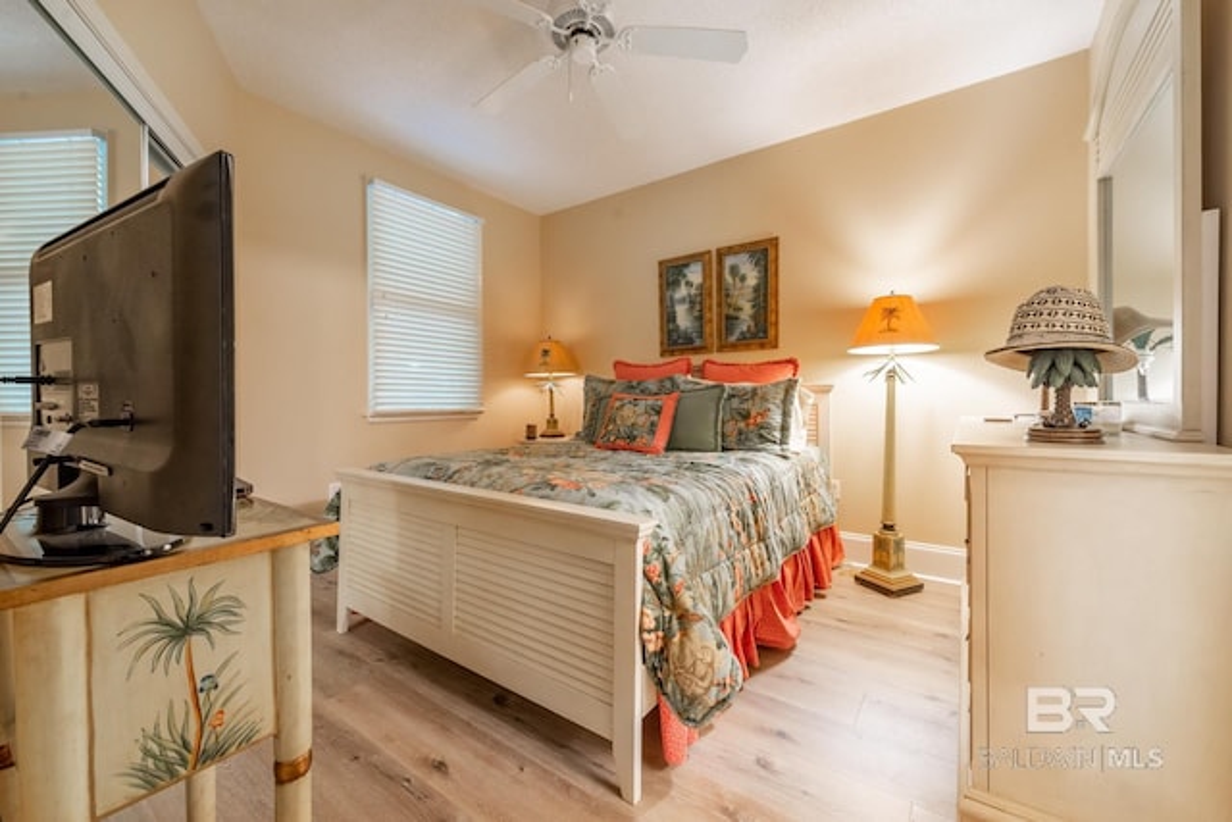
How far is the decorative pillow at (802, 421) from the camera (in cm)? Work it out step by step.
Opposite edges: (800, 383), (797, 451)
Real size ≈ 38.2 cm
Size in the image = √((800 - 797)² + (451 - 383)²) = 68 px
Focal length ≈ 500 px
Distance = focal length · real size / size in the image = 500 · 38.2 / 68 = 280.9 cm
